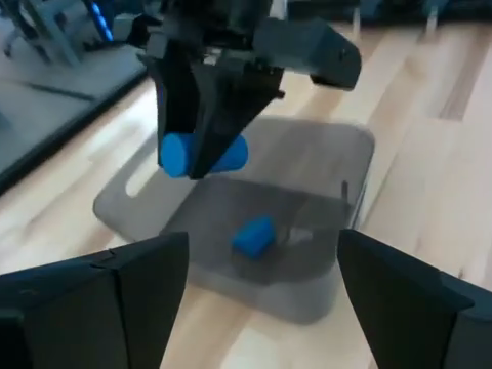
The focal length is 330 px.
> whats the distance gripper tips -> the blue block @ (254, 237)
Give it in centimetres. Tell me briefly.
approx 17.5 cm
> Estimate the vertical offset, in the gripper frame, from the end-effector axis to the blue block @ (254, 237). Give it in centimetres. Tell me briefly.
Go 8.0 cm down.
